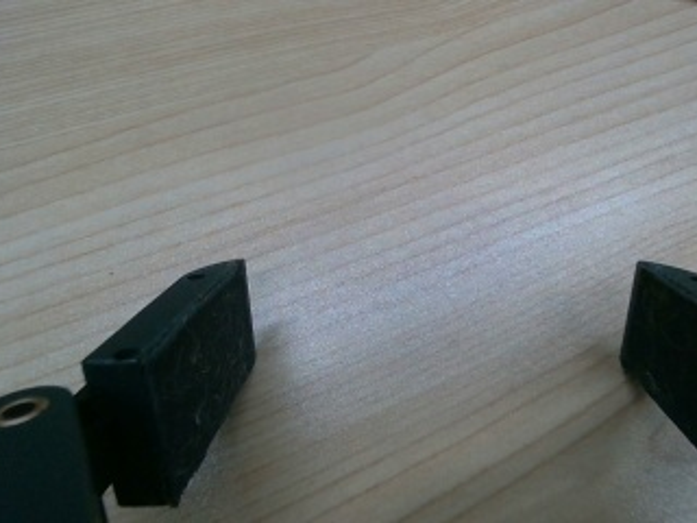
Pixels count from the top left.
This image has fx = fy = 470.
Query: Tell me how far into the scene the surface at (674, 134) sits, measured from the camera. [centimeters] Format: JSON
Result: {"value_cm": 12.6}
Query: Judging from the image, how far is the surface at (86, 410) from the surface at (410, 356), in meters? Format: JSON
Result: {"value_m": 0.062}
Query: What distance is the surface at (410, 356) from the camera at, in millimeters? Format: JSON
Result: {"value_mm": 103}
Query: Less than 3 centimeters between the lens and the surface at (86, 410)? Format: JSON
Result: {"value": false}
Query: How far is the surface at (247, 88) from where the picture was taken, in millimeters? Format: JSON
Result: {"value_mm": 146}
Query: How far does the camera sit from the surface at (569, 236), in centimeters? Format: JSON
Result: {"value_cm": 11.4}
